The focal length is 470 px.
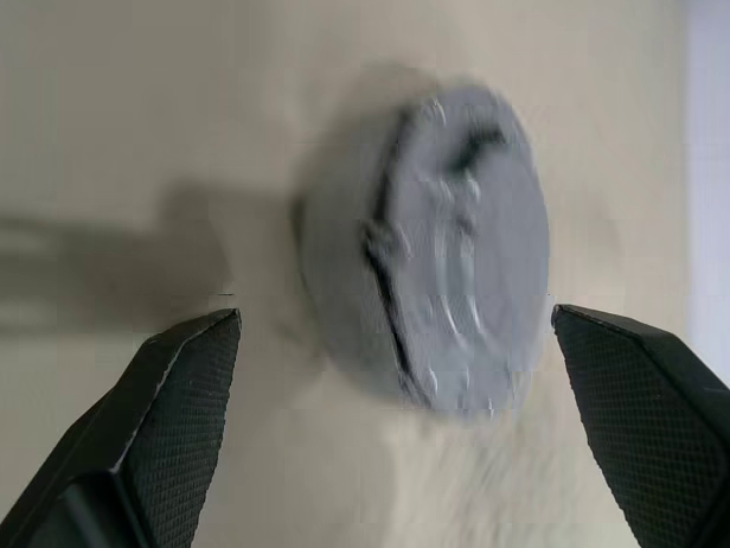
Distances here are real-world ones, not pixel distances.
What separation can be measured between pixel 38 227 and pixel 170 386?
0.040m

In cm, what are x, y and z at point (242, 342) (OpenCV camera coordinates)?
(-2.8, 1.6, 10.7)

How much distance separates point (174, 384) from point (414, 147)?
0.254ft

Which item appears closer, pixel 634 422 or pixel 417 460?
pixel 634 422

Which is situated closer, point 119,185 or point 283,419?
point 119,185

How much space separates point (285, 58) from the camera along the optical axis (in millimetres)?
118

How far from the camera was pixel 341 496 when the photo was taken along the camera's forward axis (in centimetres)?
13.3

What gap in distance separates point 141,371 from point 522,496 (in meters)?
0.220

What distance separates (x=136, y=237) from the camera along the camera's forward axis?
91 mm

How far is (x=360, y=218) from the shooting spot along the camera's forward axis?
0.110 m

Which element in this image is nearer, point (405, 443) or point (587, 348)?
point (587, 348)

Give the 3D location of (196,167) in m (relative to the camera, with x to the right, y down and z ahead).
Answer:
(-0.037, -0.023, 0.101)

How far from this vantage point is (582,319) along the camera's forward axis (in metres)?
0.092

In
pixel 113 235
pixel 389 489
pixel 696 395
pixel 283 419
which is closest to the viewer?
pixel 696 395

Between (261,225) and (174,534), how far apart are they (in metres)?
0.068

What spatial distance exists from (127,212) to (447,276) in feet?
0.251

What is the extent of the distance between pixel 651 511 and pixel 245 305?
86 mm

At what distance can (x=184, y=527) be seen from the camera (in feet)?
0.228

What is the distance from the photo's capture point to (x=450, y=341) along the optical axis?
127mm

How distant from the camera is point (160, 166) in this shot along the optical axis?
0.095m

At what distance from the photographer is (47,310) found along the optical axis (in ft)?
0.261

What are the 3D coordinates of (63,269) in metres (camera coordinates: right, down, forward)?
(-0.054, -0.001, 0.082)

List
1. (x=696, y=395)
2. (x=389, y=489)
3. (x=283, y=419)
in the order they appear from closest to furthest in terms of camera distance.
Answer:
1. (x=696, y=395)
2. (x=283, y=419)
3. (x=389, y=489)
